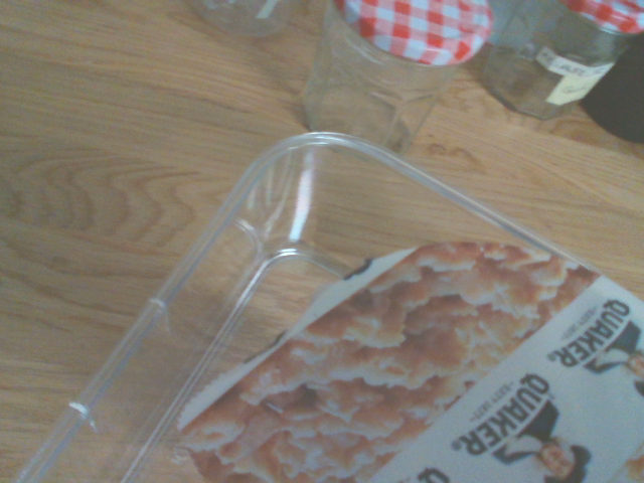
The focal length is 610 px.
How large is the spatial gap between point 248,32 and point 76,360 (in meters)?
0.221

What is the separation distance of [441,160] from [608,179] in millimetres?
120

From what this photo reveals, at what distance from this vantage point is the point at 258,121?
0.347 meters

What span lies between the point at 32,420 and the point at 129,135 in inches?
5.82

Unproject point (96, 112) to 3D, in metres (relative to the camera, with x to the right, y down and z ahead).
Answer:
(-0.118, -0.064, 0.320)

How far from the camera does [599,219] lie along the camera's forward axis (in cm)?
38.1

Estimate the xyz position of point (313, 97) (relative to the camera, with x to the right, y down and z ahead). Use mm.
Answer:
(-5, -77, 338)

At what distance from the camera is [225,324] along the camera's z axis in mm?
278

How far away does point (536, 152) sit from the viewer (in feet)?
1.307

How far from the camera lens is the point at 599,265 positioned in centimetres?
36.1

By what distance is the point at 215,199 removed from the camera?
1.024 ft

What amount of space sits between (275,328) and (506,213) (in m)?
0.162

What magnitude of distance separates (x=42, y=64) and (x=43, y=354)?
162 millimetres

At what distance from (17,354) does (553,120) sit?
352 mm

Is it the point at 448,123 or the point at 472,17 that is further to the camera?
the point at 448,123

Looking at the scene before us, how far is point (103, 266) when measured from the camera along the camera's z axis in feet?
0.912

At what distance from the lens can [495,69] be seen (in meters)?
0.410

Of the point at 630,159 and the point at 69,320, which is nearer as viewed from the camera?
the point at 69,320

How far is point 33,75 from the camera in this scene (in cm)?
32.1

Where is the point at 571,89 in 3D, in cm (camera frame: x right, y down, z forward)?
(15.5, -9.2, 38.6)
